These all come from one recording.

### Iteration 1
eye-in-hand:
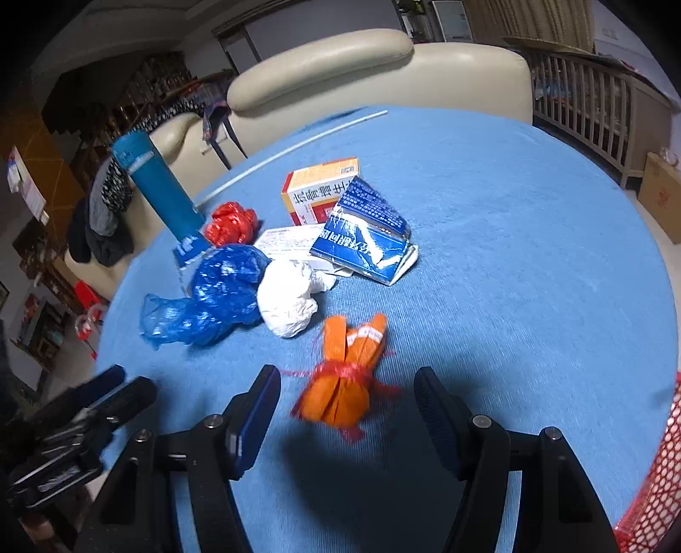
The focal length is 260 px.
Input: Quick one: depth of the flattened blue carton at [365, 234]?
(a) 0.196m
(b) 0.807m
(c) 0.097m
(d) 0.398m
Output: (a) 0.196m

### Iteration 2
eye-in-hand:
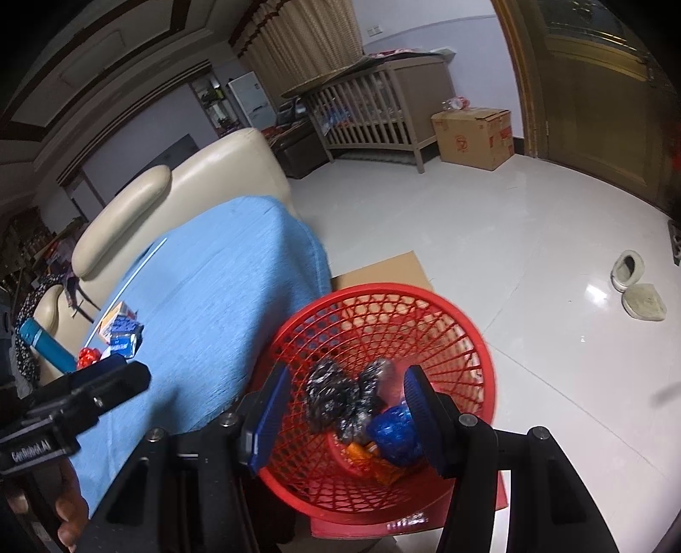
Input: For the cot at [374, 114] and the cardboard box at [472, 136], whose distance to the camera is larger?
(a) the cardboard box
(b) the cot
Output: (b) the cot
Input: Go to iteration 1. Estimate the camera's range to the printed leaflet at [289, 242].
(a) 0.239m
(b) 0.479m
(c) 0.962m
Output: (a) 0.239m
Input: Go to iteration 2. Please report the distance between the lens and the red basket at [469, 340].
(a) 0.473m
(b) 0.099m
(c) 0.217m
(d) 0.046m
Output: (c) 0.217m
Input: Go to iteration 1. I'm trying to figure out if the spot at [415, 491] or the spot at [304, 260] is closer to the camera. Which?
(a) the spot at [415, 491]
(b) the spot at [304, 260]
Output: (a) the spot at [415, 491]
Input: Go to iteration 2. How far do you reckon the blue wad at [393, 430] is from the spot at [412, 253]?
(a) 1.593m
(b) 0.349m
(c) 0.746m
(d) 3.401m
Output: (b) 0.349m
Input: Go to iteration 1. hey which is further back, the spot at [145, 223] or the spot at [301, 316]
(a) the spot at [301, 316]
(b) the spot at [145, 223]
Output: (b) the spot at [145, 223]
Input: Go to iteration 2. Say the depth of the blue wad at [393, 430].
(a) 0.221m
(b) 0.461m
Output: (a) 0.221m
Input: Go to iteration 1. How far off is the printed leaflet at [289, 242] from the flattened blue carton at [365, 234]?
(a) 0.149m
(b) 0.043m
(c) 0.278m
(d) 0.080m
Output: (d) 0.080m
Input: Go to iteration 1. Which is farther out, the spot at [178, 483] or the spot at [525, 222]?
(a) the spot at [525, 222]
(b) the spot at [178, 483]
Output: (a) the spot at [525, 222]
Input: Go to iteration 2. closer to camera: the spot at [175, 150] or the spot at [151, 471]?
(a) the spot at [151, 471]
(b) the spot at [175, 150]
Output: (a) the spot at [151, 471]
